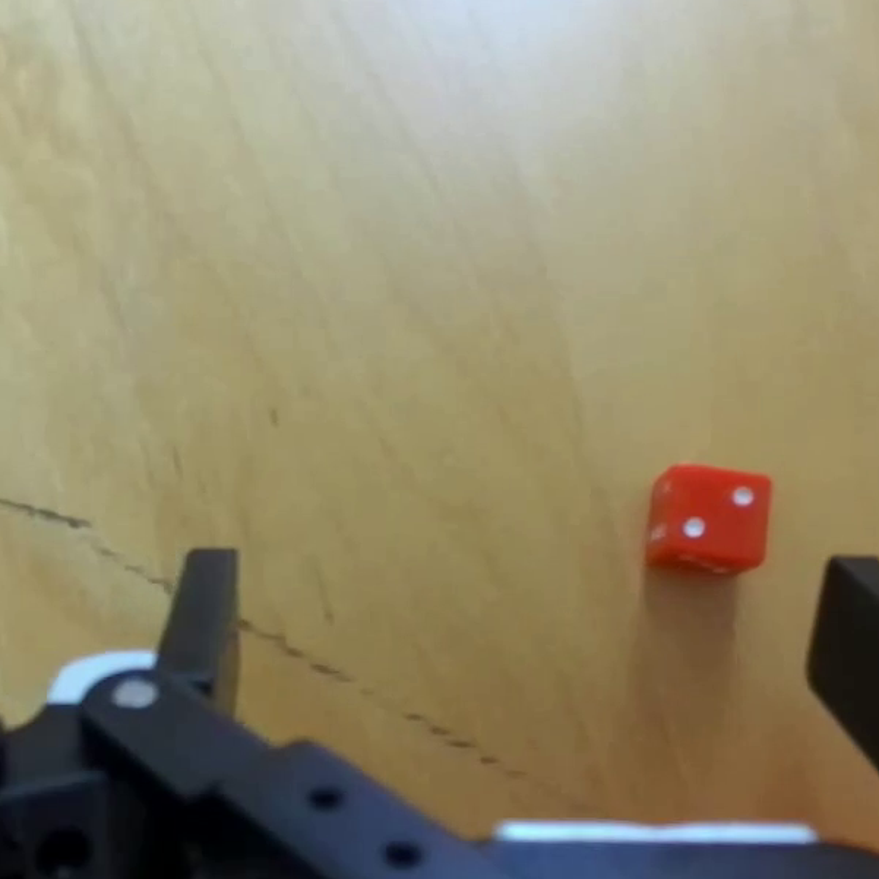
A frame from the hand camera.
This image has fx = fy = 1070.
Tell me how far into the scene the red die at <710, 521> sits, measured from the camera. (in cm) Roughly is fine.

17 centimeters

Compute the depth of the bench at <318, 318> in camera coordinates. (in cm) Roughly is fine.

20 centimeters

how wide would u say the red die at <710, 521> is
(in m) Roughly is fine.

0.02 meters

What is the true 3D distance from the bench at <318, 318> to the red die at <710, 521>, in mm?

76 millimeters

